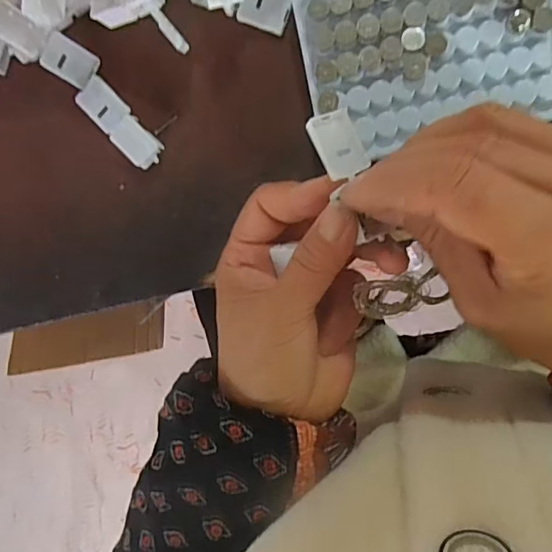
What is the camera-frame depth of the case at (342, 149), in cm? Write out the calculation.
Edges: (320, 114), (352, 178)
True span across the view ≈ 3.0 cm
Span in pixels = √((352 - 320)² + (178 - 114)²) = 72 px
Focal length ≈ 520 px
Distance from the camera = focal length · true span / span in pixels = 520 · 3.0 / 72 = 21.7 cm
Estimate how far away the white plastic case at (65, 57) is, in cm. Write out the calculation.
Edges: (45, 40), (96, 74)
True span across the view ≈ 3.4 cm
Span in pixels = √((96 - 45)² + (74 - 40)²) = 61 px
Distance from the camera = focal length · true span / span in pixels = 520 · 3.4 / 61 = 29.0 cm
